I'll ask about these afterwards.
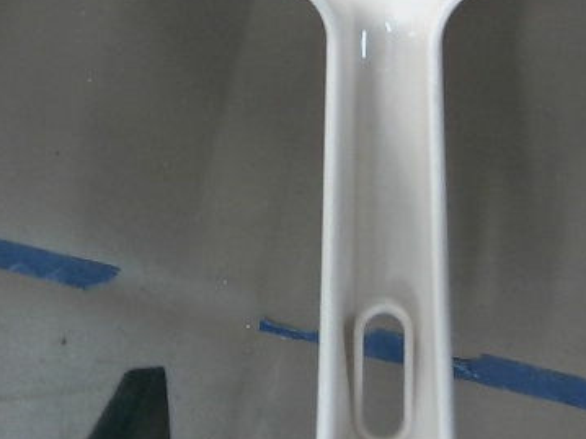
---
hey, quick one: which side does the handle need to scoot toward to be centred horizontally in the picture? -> left
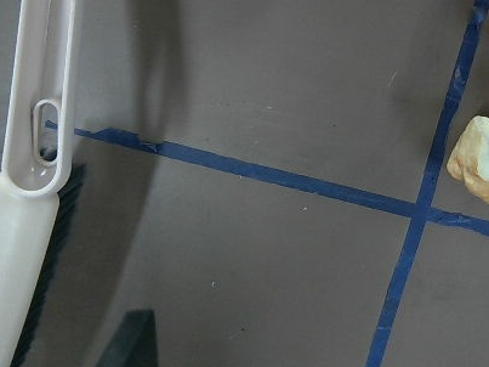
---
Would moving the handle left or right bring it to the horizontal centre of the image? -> right
